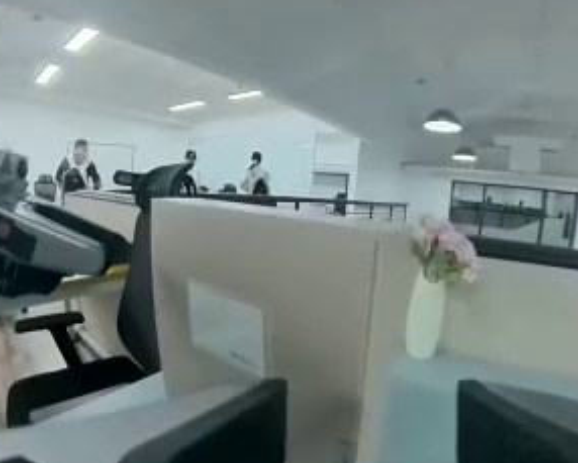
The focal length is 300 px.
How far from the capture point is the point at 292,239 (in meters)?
0.185

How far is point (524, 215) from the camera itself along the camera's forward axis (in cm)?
556.5

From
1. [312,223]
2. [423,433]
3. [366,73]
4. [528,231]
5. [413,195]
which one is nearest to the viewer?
[312,223]

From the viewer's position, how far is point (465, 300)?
558mm

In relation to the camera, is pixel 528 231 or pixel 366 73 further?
pixel 528 231

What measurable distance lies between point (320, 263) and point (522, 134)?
6.583m

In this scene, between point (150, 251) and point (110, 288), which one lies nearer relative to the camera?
point (150, 251)

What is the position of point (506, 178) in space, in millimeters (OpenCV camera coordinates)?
(4943, -1249, 5736)

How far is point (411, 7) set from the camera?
2.738 metres

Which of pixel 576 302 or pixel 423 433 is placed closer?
pixel 423 433

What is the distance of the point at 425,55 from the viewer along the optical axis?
354.2cm

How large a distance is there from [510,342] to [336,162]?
5.349 m

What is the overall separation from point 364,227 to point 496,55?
4.664 meters

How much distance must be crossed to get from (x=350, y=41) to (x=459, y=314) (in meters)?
3.848

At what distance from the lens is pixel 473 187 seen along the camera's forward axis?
6305mm

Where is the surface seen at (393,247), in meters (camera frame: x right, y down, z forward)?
(0.058, 0.009, 0.164)

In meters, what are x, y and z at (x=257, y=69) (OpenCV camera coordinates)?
(-0.380, -1.650, 2.972)

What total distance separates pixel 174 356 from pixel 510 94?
570.8 cm

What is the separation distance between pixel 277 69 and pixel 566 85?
14.080ft

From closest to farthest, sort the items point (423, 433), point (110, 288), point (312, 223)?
point (312, 223) < point (423, 433) < point (110, 288)

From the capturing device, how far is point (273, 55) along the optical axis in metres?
2.976

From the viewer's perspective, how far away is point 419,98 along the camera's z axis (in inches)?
181.05

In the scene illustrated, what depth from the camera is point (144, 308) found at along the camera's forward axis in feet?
3.004
